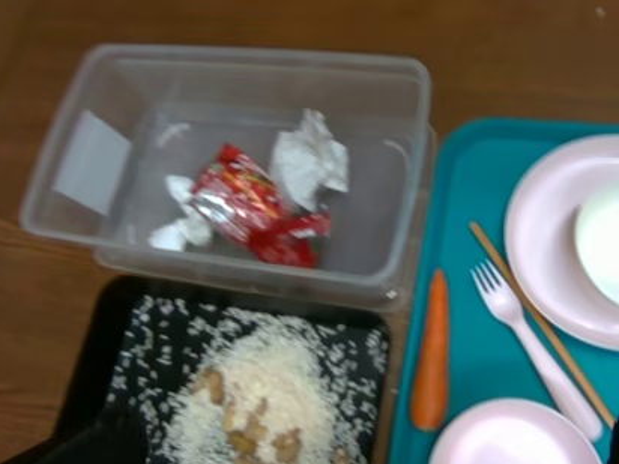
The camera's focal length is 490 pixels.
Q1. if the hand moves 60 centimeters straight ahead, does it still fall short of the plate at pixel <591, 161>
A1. No

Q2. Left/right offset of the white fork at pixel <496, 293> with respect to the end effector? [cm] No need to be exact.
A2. 10 to the right

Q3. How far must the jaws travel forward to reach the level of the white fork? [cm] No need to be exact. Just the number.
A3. 29

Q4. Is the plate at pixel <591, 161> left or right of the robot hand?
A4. right

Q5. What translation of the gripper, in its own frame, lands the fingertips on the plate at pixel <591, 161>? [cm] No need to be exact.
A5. 19 to the right, 4 down, 35 forward

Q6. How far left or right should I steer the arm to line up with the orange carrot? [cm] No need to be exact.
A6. 4 to the right

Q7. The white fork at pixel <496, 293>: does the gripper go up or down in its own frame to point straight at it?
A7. down

